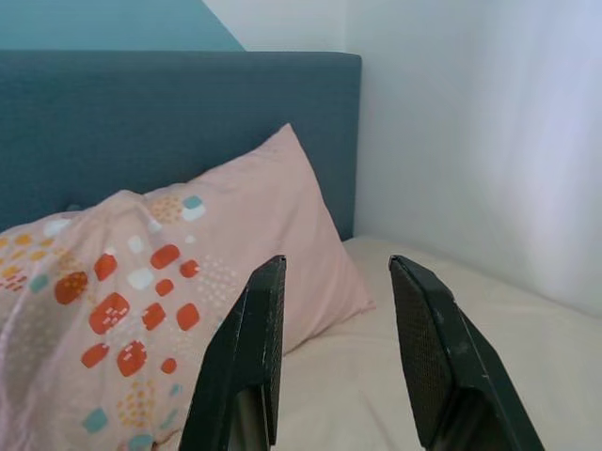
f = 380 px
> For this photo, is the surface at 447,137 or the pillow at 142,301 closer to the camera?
The pillow at 142,301
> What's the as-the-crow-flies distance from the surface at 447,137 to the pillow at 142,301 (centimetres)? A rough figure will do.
Approximately 68 centimetres
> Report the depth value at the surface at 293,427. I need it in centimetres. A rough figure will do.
Approximately 53 centimetres
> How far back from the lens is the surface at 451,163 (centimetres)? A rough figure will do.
Approximately 82 centimetres
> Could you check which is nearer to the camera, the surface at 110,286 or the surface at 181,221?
The surface at 110,286
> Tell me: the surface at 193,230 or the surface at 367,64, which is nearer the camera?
The surface at 193,230
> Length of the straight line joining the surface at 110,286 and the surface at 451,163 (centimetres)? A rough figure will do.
Approximately 70 centimetres
